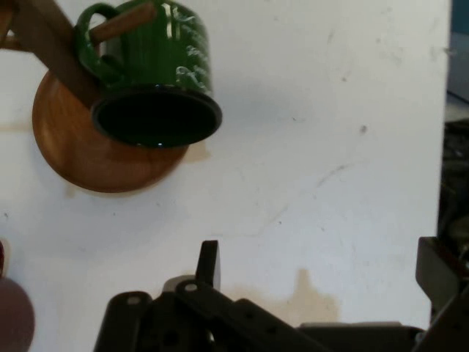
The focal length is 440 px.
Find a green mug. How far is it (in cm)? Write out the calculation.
Pixel: (152, 70)
Endpoints: (100, 82), (209, 61)
Apparent size = sqrt((209 - 100)^2 + (82 - 61)^2) = 111 px
Physical size ≈ 8.0 cm
Depth = focal length * physical size / apparent size = 440 * 8.0 / 111 = 31.7 cm
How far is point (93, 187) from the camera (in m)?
0.403
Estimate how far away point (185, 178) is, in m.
0.407
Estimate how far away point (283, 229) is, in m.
0.391
